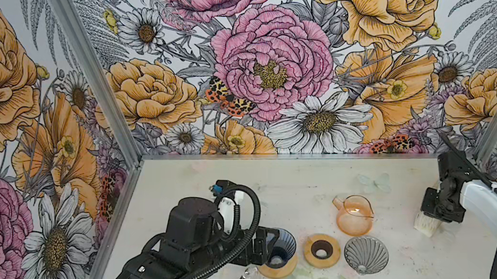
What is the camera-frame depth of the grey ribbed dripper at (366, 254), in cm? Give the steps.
True size ≈ 10.7 cm
Opposite edges: (352, 268), (380, 240)
Apparent size = √((380 − 352)² + (268 − 240)²) = 40 px
Focal length ≈ 360 px
Distance from the camera = focal length × true size ÷ apparent size = 360 × 10.7 ÷ 40 = 96.3 cm
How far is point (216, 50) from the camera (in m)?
0.985
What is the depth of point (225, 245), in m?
0.611
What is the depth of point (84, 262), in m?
0.978
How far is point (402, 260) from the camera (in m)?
0.993
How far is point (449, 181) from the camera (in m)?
0.750
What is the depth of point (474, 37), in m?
0.965
